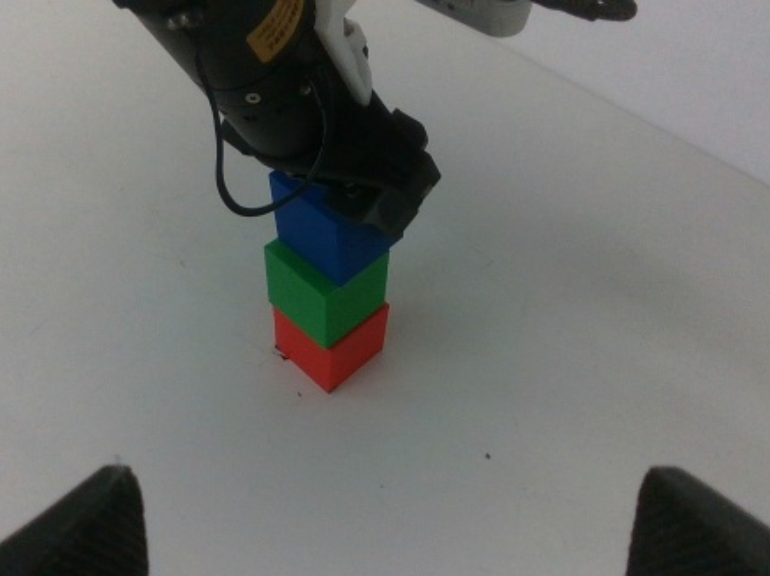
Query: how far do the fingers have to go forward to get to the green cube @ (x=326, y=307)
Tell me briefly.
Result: Approximately 30.2 cm.
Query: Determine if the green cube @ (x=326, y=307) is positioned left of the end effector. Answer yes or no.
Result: yes
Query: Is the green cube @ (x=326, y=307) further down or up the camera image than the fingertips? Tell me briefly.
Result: The green cube @ (x=326, y=307) is further up in the camera image.
